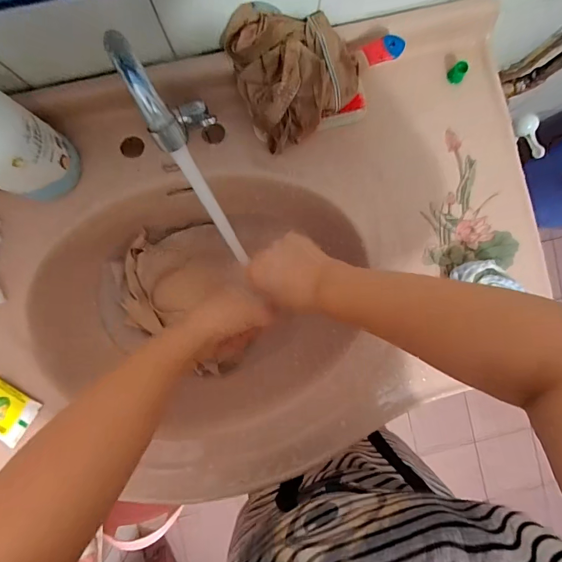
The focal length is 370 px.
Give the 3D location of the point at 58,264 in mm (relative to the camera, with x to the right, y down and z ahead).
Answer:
(-266, -20, 444)

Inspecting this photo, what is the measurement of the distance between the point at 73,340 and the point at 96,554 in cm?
47.0

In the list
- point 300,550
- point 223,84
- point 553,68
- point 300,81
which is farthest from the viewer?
point 553,68

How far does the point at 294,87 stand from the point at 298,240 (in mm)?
150

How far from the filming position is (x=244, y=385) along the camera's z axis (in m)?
0.47

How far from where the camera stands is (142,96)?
0.788 feet

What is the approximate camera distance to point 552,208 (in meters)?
1.02

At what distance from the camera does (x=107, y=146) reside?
42.9cm

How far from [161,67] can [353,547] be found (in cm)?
46.6

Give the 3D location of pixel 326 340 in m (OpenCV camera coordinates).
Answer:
(0.056, 0.074, 0.458)

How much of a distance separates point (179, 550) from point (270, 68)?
50.30 inches

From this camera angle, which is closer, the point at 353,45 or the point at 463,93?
the point at 353,45

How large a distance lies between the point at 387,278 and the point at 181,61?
0.32m

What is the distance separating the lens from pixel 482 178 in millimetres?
435

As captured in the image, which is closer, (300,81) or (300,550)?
(300,550)

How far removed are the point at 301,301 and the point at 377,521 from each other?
0.639 feet

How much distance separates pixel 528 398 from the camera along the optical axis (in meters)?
0.25

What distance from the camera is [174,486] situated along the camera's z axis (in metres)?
0.42

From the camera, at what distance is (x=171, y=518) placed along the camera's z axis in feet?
2.43

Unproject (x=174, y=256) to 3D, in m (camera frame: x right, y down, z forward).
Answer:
(-0.148, -0.034, 0.514)

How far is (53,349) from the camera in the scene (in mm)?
448

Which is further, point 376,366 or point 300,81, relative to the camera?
point 376,366

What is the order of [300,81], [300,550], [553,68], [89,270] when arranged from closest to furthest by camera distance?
[300,550] → [300,81] → [89,270] → [553,68]
